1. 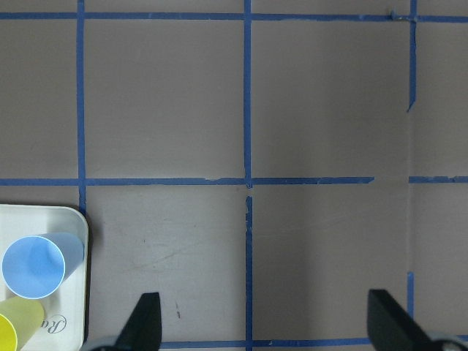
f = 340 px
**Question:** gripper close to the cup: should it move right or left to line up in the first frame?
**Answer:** left

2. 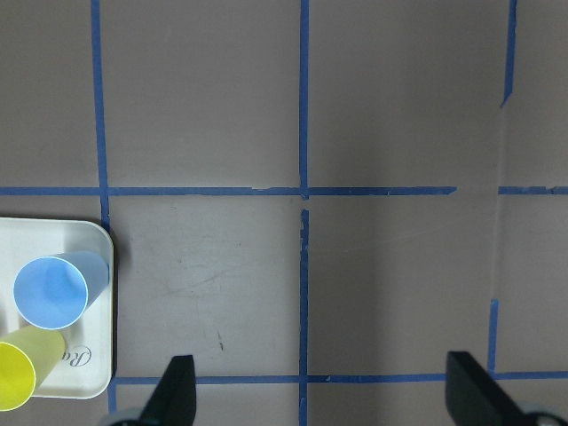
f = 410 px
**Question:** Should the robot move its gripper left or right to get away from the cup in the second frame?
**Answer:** right

